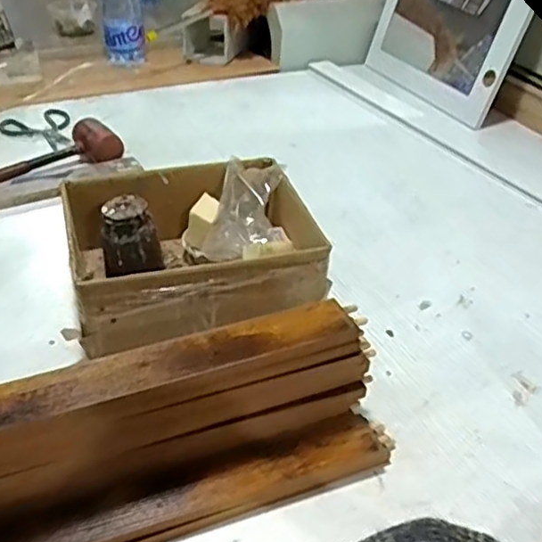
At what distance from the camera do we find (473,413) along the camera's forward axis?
2.416 feet

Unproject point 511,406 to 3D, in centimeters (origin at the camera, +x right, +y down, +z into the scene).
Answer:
(28.2, 16.1, 74.4)

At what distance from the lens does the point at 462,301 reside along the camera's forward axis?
905mm

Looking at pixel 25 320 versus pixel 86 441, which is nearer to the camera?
pixel 86 441

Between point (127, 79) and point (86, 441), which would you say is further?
point (127, 79)

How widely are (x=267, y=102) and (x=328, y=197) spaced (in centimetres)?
39.2

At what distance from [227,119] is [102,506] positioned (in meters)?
0.922

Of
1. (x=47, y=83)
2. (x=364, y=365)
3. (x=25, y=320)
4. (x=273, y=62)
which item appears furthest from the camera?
(x=273, y=62)

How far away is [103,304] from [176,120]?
730 mm

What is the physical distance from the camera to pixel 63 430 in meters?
0.525

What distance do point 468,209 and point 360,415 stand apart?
0.558 m

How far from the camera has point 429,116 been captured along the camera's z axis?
1.434m

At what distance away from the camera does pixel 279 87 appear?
4.873 feet

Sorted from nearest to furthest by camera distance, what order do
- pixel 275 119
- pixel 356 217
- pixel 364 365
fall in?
pixel 364 365 → pixel 356 217 → pixel 275 119

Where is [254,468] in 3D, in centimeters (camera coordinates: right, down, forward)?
(-1.7, 19.8, 61.8)

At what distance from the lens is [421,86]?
4.970 feet

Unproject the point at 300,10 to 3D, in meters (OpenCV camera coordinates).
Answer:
(0.074, -0.660, 1.645)

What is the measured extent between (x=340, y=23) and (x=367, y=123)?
0.437m

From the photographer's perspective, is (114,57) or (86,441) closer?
(86,441)

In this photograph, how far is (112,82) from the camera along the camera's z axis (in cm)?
150.9

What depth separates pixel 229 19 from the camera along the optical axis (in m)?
1.566

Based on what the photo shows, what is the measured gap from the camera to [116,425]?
54.8 centimetres

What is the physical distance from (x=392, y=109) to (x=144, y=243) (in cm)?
87.6
